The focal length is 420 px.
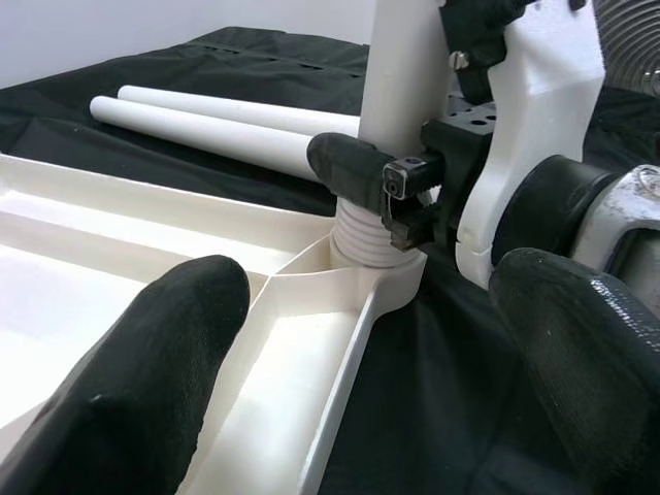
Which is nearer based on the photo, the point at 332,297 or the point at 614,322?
the point at 614,322

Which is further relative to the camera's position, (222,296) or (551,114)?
(551,114)

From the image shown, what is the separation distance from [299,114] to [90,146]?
0.647ft

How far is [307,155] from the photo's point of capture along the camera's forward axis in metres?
0.20

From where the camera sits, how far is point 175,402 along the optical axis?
0.07 metres

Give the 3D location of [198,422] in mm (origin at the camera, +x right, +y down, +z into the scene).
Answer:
(-24, 32, 74)

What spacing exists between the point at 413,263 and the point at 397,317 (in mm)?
34

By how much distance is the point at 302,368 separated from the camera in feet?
0.60

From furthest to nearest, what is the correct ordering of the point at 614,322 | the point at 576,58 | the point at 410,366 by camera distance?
the point at 410,366 > the point at 576,58 > the point at 614,322

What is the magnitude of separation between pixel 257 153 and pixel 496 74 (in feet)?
0.73

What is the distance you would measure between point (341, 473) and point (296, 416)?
2.8 cm

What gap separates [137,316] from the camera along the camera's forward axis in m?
0.07

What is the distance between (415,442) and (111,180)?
24.5 cm

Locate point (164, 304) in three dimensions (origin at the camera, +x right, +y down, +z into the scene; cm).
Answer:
(-2.8, 1.0, 7.1)

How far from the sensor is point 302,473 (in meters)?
0.14

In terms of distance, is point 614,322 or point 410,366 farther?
point 410,366

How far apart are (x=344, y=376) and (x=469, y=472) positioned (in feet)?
0.20

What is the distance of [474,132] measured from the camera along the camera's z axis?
5.46 inches

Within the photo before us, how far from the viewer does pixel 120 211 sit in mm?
289

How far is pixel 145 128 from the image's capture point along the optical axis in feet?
1.24

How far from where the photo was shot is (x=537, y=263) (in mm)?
86

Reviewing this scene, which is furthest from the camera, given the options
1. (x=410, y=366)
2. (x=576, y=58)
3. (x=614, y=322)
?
(x=410, y=366)

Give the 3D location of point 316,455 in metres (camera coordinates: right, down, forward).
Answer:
(-0.006, 0.076, 0.150)
